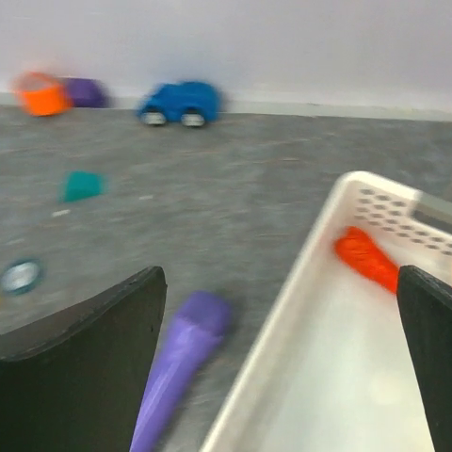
Right now, the white basket at [330, 344] is 24.5 centimetres from the gripper tips.
